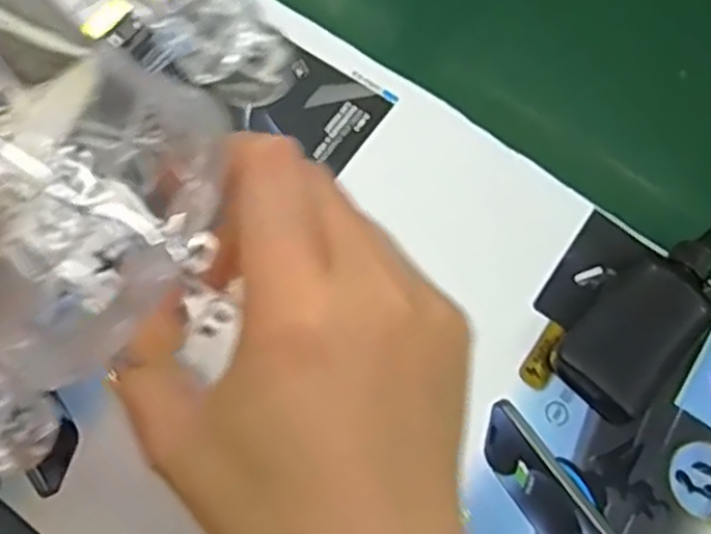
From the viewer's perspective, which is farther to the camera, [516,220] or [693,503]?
[516,220]

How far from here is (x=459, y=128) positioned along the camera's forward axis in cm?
48.2

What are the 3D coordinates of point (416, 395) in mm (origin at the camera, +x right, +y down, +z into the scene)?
(15, 32, 194)

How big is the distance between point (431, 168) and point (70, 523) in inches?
11.35

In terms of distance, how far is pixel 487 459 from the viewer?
41.8 cm

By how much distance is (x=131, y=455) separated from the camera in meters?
0.40

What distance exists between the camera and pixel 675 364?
44.8 cm

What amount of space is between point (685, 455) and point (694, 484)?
15 mm

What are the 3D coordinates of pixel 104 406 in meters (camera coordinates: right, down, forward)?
(-0.134, 0.074, 0.401)

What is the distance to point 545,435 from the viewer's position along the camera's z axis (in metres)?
0.43

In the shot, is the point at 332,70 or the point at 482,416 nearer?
the point at 482,416

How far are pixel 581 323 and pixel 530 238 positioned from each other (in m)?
0.06

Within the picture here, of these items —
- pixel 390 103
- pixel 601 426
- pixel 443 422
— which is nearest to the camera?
pixel 443 422

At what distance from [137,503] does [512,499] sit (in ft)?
0.65

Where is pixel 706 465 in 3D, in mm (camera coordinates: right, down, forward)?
(192, 108, 431)

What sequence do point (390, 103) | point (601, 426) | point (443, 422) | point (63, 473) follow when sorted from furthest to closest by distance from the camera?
point (390, 103) > point (601, 426) > point (63, 473) > point (443, 422)

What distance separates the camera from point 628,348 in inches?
17.70

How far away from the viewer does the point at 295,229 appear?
18.0 centimetres

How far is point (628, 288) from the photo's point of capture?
461 millimetres

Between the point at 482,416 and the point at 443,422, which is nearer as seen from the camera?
the point at 443,422

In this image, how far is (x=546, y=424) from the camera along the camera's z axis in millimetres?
431

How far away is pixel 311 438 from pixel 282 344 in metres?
0.02

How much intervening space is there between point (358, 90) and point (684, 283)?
9.05 inches
